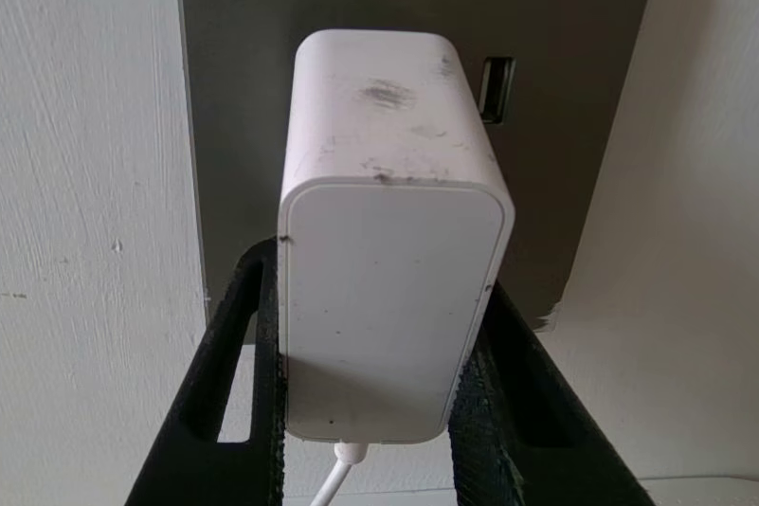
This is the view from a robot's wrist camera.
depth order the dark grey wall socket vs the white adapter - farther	dark grey wall socket
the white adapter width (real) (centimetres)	3.1
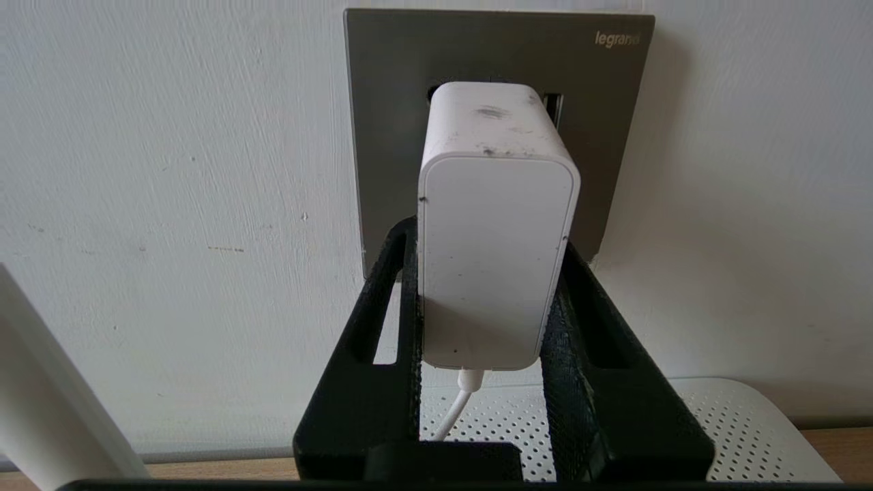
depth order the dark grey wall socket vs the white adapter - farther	dark grey wall socket
